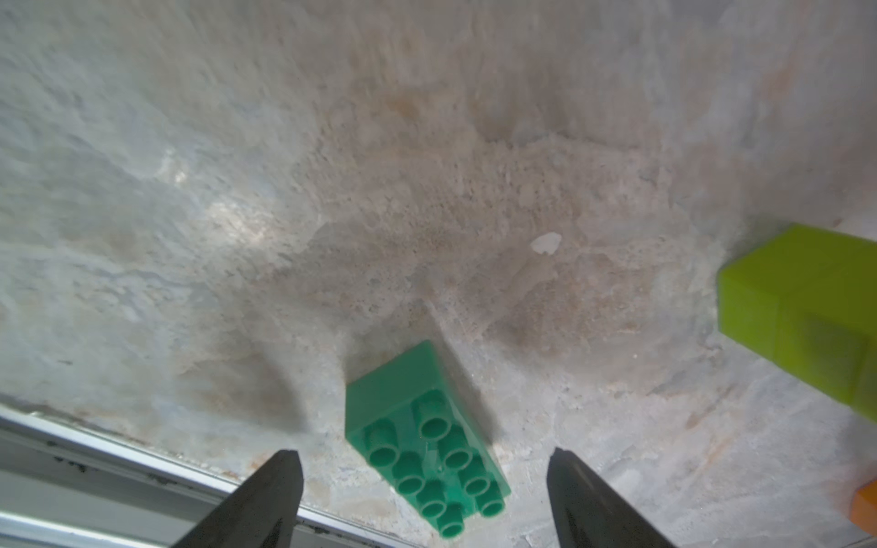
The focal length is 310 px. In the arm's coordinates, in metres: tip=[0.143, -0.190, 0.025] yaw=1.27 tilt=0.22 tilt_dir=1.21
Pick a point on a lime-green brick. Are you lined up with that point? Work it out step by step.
Lime-green brick: pixel (409, 429)
Where the gripper would land: (426, 462)
Offset right in the picture ≈ -0.005 m
Offset up in the picture ≈ 0.019 m
Picture right, in the arm's axes = (cos(yaw), sin(yaw)) = (cos(1.27), sin(1.27)) = (0.296, 0.955)
Picture up, in the arm's axes = (-sin(yaw), cos(yaw)) = (-0.955, 0.296)
Move = offset right * picture right + offset up * picture up = -0.005 * (0.296, 0.955) + 0.019 * (-0.955, 0.296) = (-0.020, 0.001) m
Target = tip + move = (0.143, -0.190) + (-0.020, 0.001) = (0.123, -0.189) m
Length of the move = sqrt((-0.020)^2 + 0.001^2) = 0.02002 m
Lined up (within 0.02 m)? 0.02002 >= 0.02, so no
